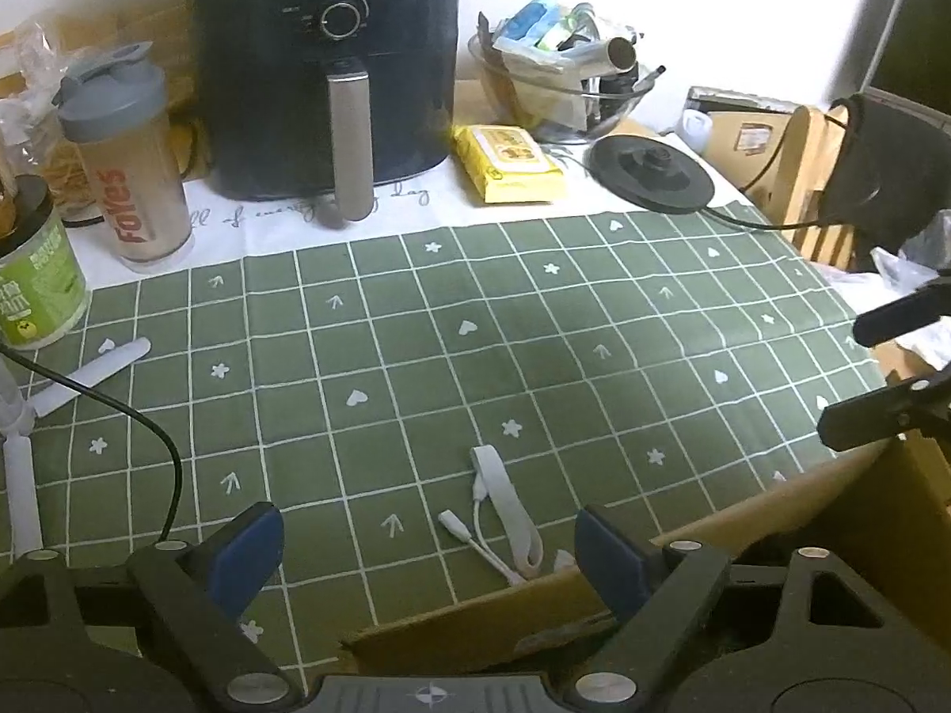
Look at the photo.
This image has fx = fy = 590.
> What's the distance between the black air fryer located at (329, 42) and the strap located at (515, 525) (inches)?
15.6 in
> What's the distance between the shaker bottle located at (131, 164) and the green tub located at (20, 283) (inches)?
5.0 in
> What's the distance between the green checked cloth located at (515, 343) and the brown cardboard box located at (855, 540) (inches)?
11.4 in
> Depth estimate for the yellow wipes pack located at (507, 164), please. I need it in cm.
55.0 cm
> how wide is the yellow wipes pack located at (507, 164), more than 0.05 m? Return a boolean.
true
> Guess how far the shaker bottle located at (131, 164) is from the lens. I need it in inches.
15.5 in
